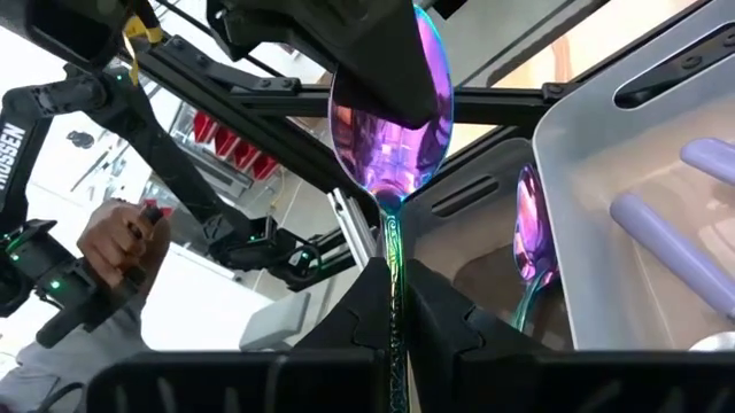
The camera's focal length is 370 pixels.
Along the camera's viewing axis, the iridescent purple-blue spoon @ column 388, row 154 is 12cm out.
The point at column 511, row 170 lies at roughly 27cm from the camera.
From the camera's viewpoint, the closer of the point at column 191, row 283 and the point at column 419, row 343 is the point at column 419, row 343.
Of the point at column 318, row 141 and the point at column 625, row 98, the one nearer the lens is the point at column 625, row 98.
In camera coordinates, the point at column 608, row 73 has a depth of 20cm.
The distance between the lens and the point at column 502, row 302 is 27cm.
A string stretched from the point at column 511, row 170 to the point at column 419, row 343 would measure 22cm.
